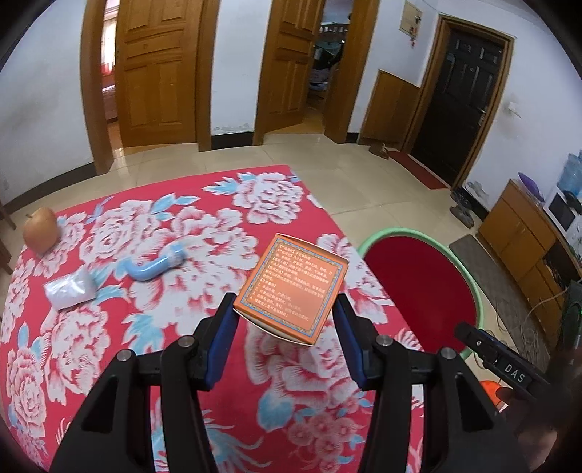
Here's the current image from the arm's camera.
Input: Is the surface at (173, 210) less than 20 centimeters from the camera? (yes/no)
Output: no
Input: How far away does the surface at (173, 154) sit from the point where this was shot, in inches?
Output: The surface at (173, 154) sits about 59.6 inches away.
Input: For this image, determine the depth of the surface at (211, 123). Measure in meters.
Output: 1.452 meters or so.
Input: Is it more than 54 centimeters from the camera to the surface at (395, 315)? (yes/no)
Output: no
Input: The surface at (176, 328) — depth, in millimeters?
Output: It's roughly 177 millimeters from the lens.
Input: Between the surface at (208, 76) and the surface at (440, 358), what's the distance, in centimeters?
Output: 173.8 centimeters
